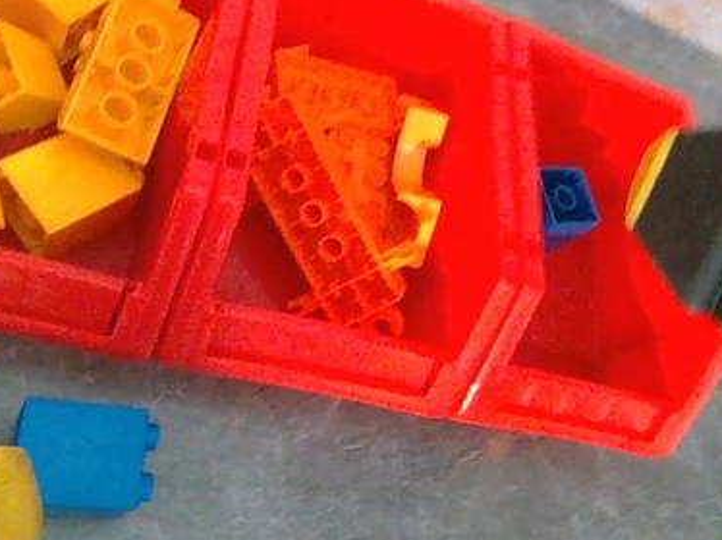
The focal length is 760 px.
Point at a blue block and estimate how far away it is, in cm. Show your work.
Position in the image: (85, 454)
Opposite edges: (78, 513), (89, 402)
Apparent size = sqrt((89 - 78)**2 + (513 - 402)**2) = 112 px
Real size ~ 3.3 cm
Distance = focal length * real size / apparent size = 760 * 3.3 / 112 = 22.4 cm
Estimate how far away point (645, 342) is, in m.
0.374
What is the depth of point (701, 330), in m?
0.347
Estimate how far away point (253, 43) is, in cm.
27.7
